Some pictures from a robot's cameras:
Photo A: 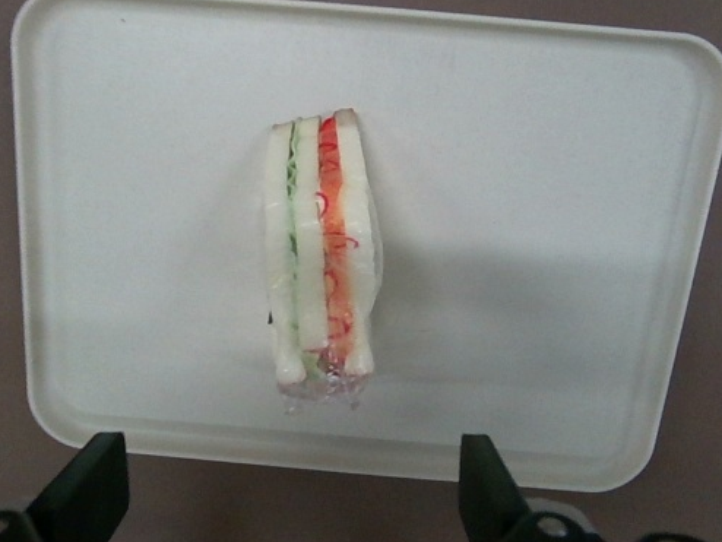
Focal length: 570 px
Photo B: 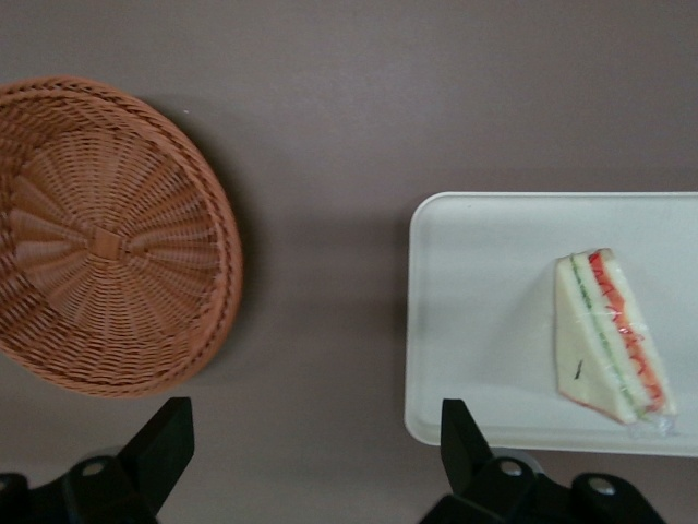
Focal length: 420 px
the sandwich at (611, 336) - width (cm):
8.5
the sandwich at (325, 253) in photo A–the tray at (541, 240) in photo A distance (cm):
13.6
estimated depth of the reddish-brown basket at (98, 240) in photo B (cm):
41.4
